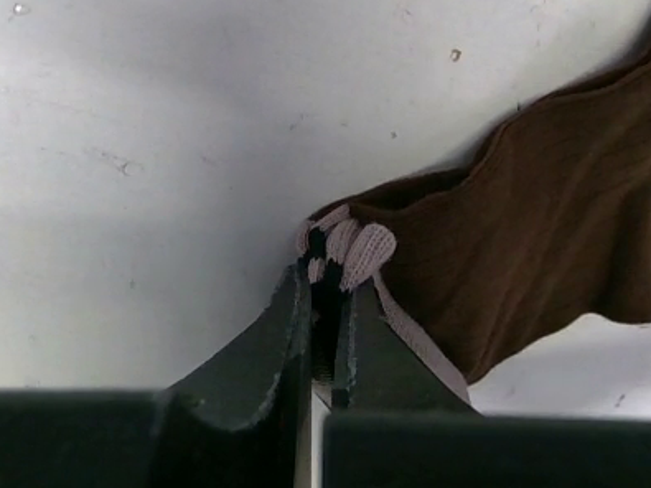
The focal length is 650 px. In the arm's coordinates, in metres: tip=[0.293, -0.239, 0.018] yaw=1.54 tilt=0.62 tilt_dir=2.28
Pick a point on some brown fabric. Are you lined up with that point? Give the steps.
Brown fabric: pixel (592, 206)
Going straight down, the gripper lands at: (318, 262)
Error right in the image ≈ 0.080 m
Error up in the image ≈ 0.001 m
Image right, in the arm's axes = (cos(yaw), sin(yaw)) = (cos(1.54), sin(1.54)) = (0.031, 1.000)
Image up, in the arm's axes = (-sin(yaw), cos(yaw)) = (-1.000, 0.031)
Move = error right · image right + error up · image up = 0.080 · (0.031, 1.000) + 0.001 · (-1.000, 0.031) = (0.001, 0.080) m
Goal = tip + move = (0.293, -0.239) + (0.001, 0.080) = (0.294, -0.159) m
Length of the move = √(0.001² + 0.080²) = 0.080 m
Lined up (within 0.02 m)? 0.080 ≥ 0.02, so no
